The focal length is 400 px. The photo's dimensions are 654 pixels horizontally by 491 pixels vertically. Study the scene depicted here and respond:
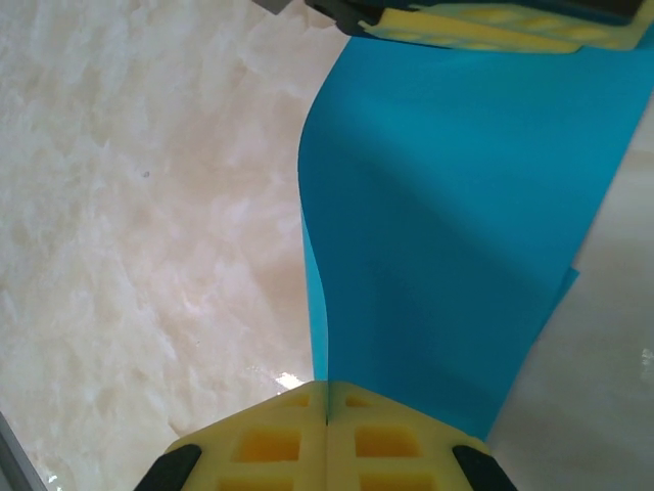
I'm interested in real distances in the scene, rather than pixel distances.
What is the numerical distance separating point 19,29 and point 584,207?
1.309ft

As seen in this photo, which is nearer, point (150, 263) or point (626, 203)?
point (626, 203)

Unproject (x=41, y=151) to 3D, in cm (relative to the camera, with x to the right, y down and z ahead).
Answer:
(-19.1, -6.5, 26.5)

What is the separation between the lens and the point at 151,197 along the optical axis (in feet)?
0.659

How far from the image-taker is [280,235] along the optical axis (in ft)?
0.521

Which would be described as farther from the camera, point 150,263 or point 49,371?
point 49,371

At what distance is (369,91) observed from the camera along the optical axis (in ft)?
0.485

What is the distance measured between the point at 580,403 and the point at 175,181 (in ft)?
0.597

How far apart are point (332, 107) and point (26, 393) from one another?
24.0cm

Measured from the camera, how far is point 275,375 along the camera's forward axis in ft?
0.497

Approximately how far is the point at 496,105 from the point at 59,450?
260 millimetres

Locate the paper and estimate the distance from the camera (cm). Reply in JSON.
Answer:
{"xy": [439, 224], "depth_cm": 13.1}

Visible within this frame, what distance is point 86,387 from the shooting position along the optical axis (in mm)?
206

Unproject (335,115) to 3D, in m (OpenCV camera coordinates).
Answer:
(0.003, -0.052, 0.155)

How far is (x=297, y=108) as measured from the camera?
0.164 metres

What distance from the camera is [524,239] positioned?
0.117m

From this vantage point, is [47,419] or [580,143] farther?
[47,419]

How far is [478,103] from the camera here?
0.417 ft
